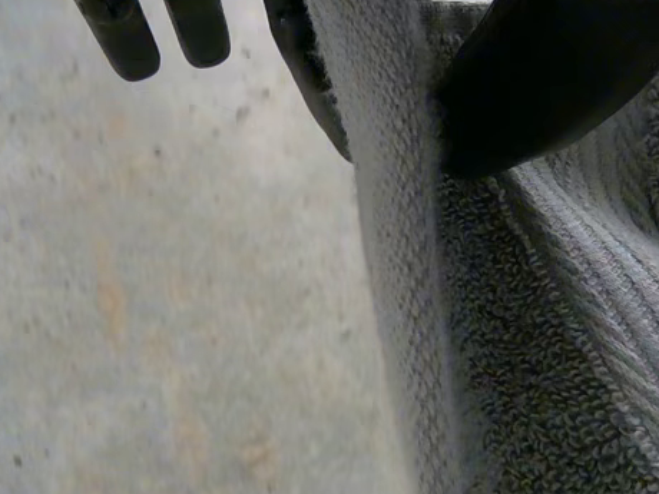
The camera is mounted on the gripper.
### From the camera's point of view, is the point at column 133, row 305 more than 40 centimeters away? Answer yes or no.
Yes

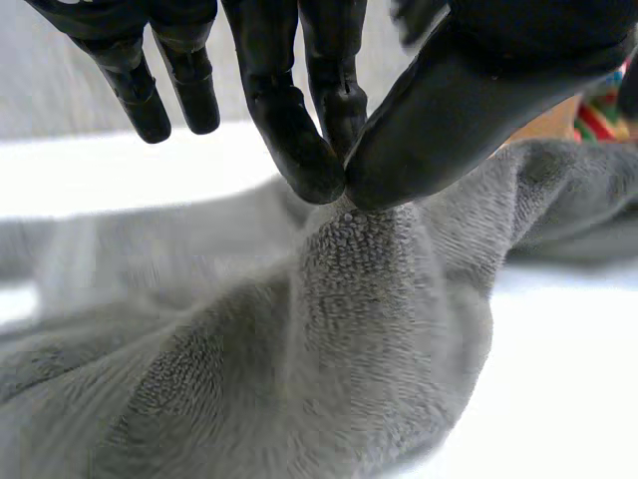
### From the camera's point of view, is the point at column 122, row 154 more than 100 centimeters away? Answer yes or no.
No

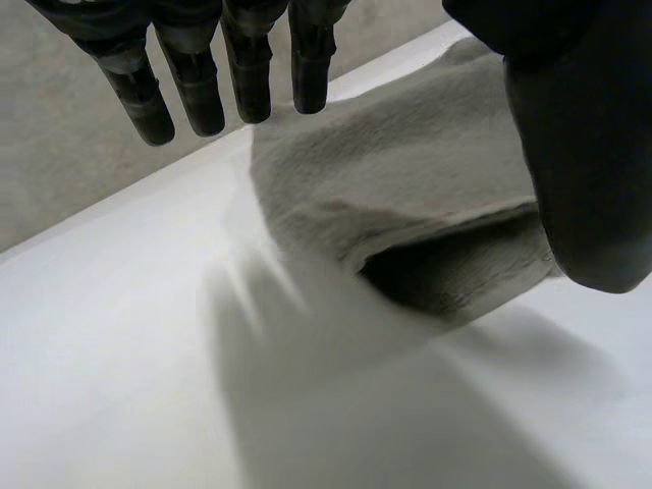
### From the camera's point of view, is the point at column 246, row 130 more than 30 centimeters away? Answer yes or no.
Yes

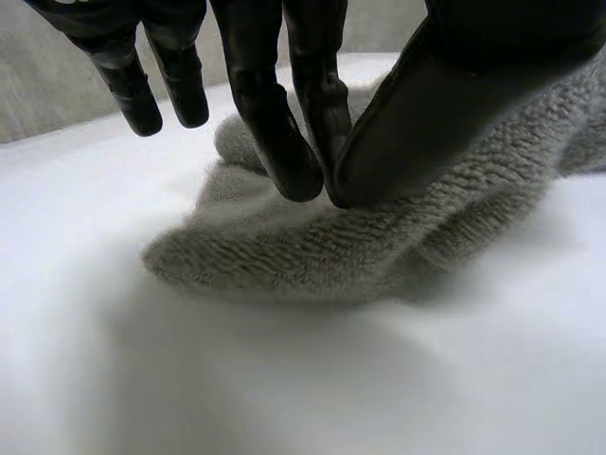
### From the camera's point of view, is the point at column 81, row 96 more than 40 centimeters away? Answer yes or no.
Yes

